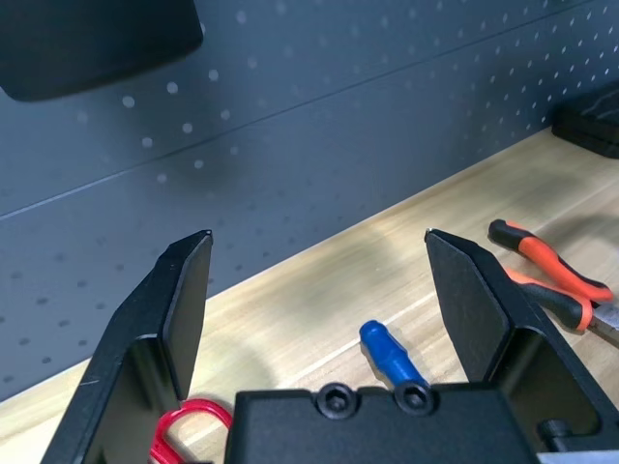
The estimated depth of the spot at pixel <94, 259> from the camera is 238 millimeters.
The estimated depth of the spot at pixel <545, 43> from the camera is 364 millimeters.
The estimated depth of the spot at pixel <298, 403> from the camera is 61 millimeters.
The estimated depth of the spot at pixel <181, 214> from the camera is 255 millimeters.
